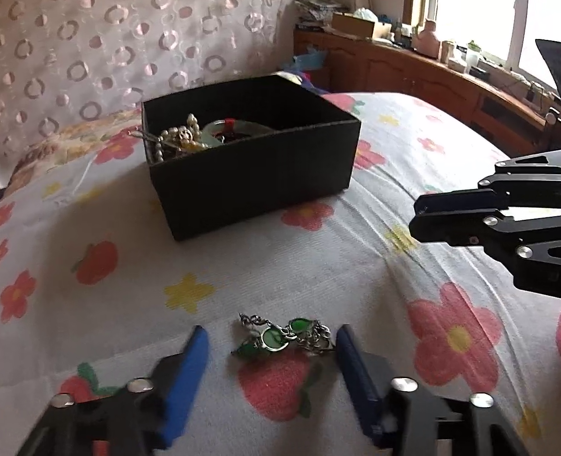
Q1. The black box at (255, 179) is how far from the camera, in inches? Number only.
A1. 6.3

Q2. Tell me how far into the scene the green-stone silver pendant at (280, 338) sits, measured from the camera. (Unit: inches) Number only.
A2. 4.6

Q3. Is the wooden cabinet at (432, 75) further away from the camera than the point at (171, 130)? Yes or no?
A3. Yes.

Q4. The point at (231, 185) is how far from the camera, in inches? Number only.
A4. 6.1

Q5. What distance separates the point at (192, 253) from the camera, in inches? Number only.
A5. 6.2

Q6. From the viewpoint of this shot, is the point at (276, 287) under 3 inches away? Yes or no?
A6. No.

Q7. Estimate the camera's range to the point at (433, 233). (Unit: inches) Number only.
A7. 5.4

Q8. Pick the nearer of the point at (187, 194) and the point at (139, 113).
A8. point at (187, 194)

